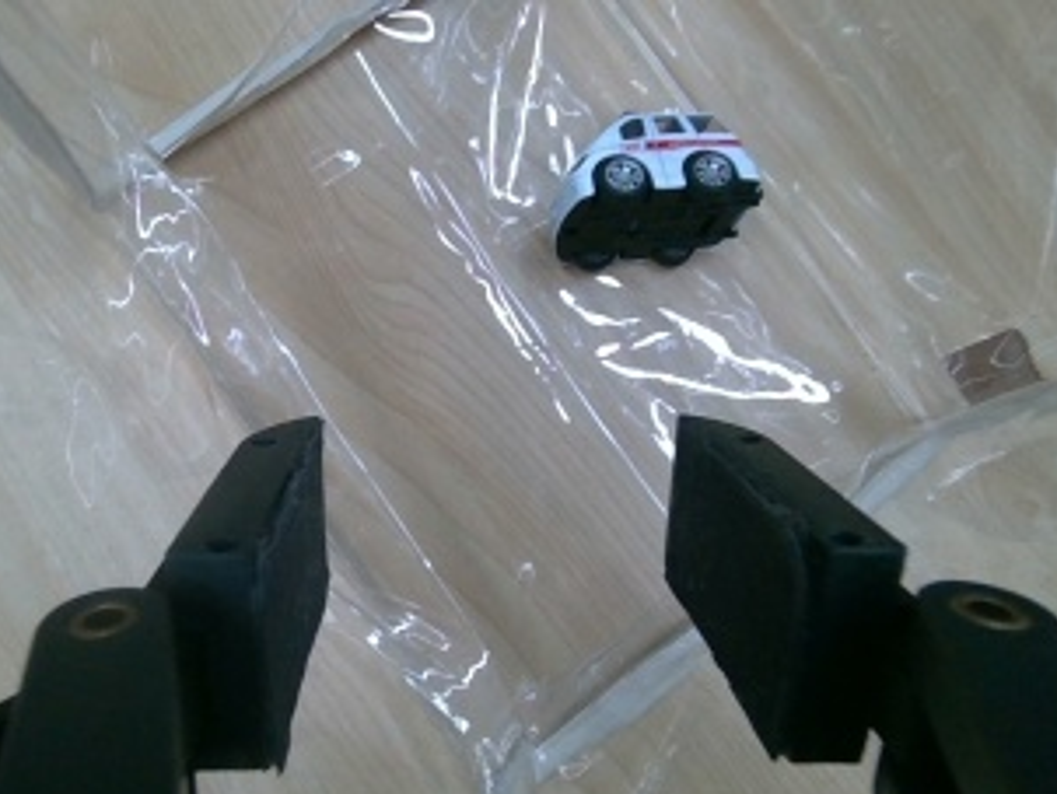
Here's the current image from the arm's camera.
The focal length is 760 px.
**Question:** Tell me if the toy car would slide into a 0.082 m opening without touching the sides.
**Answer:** yes

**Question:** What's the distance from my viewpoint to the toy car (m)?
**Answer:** 0.227 m

